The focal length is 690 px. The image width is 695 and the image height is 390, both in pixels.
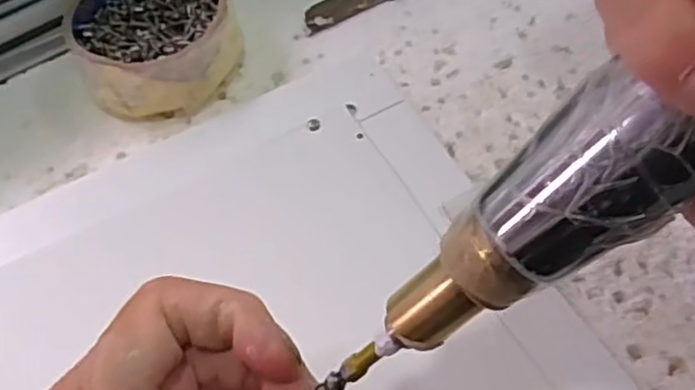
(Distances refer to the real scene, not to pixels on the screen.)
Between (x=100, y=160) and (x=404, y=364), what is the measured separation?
183mm

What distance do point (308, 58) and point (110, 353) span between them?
0.707ft

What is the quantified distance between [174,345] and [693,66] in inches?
6.44

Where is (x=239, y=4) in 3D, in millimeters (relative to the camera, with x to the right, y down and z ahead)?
(-62, -111, 392)

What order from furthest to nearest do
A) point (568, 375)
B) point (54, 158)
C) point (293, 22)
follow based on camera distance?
1. point (293, 22)
2. point (54, 158)
3. point (568, 375)

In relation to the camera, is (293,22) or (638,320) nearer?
(638,320)

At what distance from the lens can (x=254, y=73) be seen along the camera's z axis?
14.62 inches

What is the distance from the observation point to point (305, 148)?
1.097ft

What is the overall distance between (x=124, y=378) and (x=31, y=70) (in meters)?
0.236

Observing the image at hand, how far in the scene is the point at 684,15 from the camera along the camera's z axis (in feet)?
0.383

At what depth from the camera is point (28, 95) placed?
14.52 inches

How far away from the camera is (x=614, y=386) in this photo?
0.874ft

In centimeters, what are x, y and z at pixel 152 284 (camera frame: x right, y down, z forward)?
(-6.2, 2.8, 22.1)

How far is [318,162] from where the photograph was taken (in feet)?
1.089

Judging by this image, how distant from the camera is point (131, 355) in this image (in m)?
0.206

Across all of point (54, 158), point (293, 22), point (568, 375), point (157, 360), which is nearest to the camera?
point (157, 360)

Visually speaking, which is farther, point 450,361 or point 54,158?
point 54,158

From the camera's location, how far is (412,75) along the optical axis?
1.180 feet

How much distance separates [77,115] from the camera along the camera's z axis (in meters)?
0.361

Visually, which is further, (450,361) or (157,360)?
(450,361)

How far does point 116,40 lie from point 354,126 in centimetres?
13.4

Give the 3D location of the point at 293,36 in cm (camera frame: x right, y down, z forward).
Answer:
(-3.0, -9.0, 38.4)

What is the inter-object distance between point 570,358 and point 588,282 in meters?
0.044
